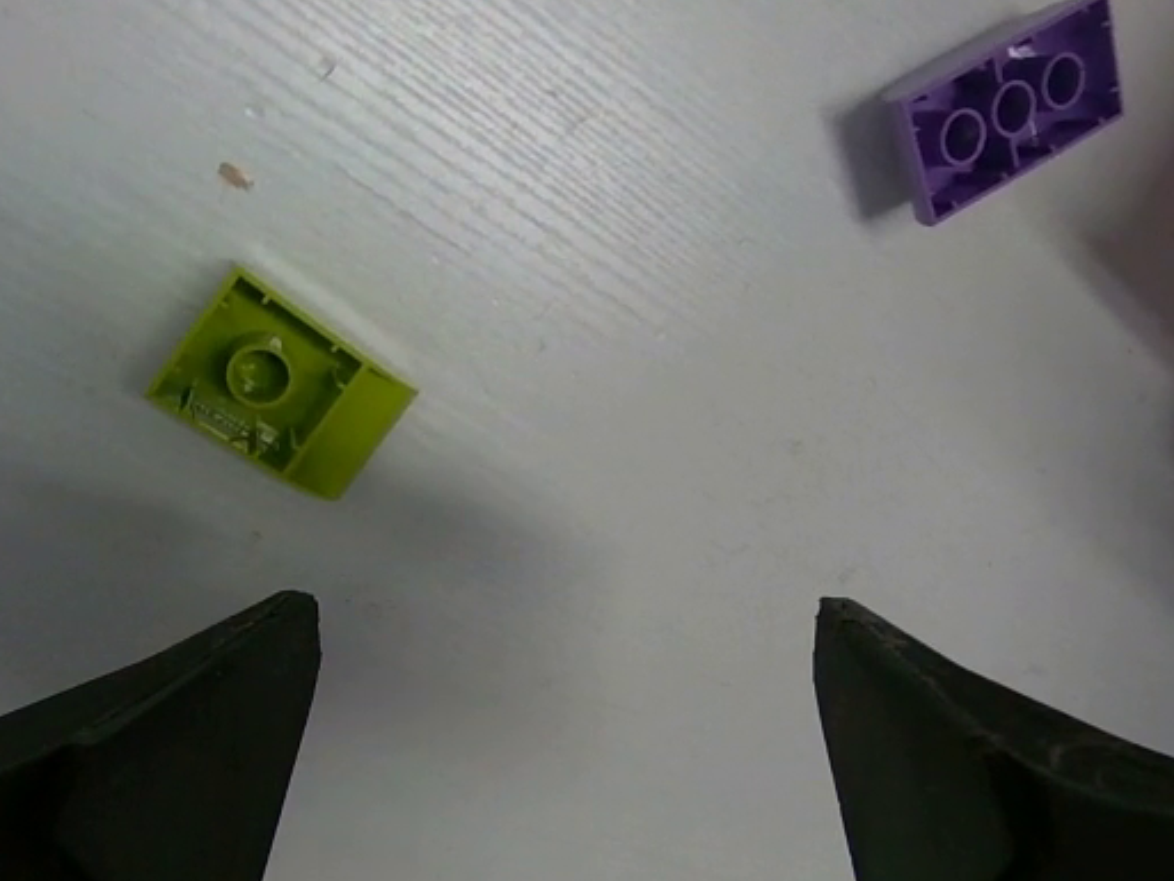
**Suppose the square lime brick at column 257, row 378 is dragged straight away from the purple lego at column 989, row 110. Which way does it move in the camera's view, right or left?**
Left

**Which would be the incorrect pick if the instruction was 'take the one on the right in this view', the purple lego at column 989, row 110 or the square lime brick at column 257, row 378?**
The square lime brick

